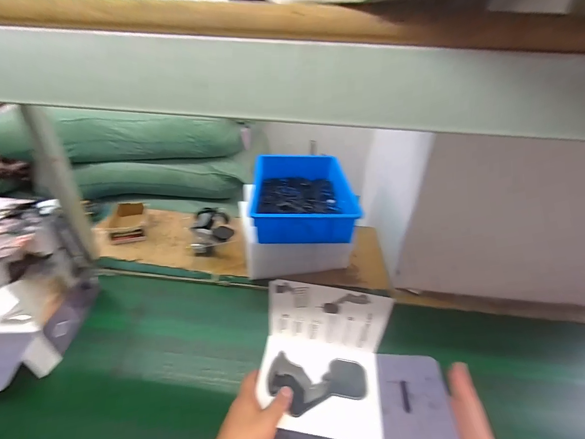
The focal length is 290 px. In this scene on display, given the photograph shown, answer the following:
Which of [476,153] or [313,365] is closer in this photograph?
[313,365]

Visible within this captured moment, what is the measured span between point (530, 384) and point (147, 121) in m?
1.862

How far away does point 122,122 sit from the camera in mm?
1548

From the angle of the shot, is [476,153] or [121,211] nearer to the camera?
[476,153]

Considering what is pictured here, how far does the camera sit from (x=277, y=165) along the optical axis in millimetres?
1005

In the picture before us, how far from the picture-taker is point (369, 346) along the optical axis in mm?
533

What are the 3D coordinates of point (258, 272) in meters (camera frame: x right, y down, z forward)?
(-0.096, 0.149, 0.810)

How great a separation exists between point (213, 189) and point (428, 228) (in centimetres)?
126.3

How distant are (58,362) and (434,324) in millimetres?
906

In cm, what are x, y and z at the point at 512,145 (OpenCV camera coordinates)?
(48.3, -16.2, 63.5)

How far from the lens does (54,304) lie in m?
0.580

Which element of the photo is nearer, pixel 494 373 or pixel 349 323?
pixel 349 323

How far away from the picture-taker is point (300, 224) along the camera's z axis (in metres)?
0.705

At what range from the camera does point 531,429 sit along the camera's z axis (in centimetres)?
65.2

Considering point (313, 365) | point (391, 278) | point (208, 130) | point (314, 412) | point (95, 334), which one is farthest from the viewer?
point (208, 130)

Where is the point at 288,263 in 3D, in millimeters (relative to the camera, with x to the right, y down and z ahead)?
(-11, 123, 816)

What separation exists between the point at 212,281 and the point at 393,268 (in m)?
0.502

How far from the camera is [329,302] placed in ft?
1.574

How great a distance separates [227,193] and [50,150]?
1.150m

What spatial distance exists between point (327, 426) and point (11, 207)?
131.2cm

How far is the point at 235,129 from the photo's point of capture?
162.9cm

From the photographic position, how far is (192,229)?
2.833 feet

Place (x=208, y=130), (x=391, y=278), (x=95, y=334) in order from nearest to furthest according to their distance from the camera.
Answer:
(x=95, y=334), (x=391, y=278), (x=208, y=130)
